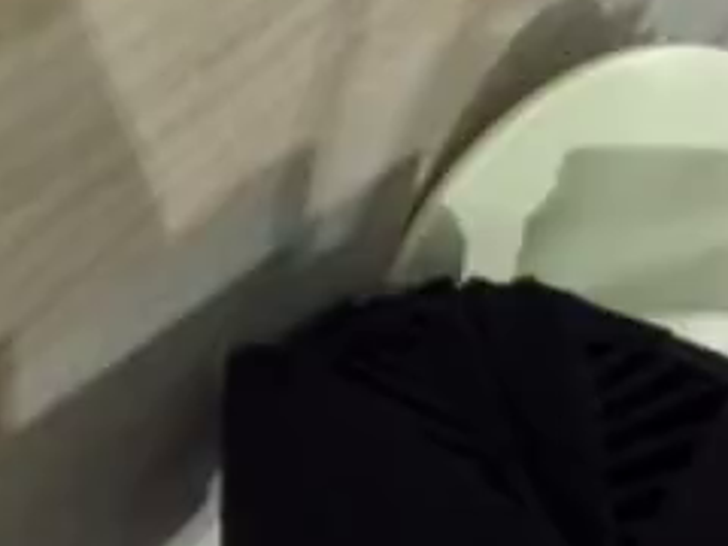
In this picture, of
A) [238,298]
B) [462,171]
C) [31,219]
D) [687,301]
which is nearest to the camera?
[31,219]

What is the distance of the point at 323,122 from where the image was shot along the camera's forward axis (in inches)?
6.02

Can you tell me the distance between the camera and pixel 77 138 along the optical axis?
4.19 inches

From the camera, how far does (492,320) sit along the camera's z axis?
0.170 m

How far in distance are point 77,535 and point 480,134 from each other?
10.0cm

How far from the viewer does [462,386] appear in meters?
0.158

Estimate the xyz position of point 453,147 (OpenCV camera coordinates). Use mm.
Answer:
(15, -22, 199)

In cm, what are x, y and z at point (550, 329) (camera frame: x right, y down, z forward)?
(2.7, 0.8, 16.7)

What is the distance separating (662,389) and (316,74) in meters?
0.062

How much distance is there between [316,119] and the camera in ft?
0.497

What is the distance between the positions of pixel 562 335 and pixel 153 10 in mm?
84

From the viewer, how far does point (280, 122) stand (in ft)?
0.466

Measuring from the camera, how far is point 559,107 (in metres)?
0.201

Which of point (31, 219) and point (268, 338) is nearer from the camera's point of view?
point (31, 219)

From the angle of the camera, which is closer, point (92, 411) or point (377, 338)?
point (92, 411)

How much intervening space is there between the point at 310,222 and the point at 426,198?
0.145ft

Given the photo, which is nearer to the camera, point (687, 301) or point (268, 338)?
point (268, 338)

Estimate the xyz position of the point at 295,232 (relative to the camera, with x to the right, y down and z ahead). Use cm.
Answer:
(-1.0, -0.6, 16.2)

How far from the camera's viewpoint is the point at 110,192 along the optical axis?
0.380ft

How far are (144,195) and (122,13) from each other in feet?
0.079

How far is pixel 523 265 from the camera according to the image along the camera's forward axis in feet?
0.698

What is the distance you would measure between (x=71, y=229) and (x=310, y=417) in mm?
50

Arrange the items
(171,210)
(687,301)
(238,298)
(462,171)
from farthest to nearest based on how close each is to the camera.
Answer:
1. (687,301)
2. (462,171)
3. (238,298)
4. (171,210)
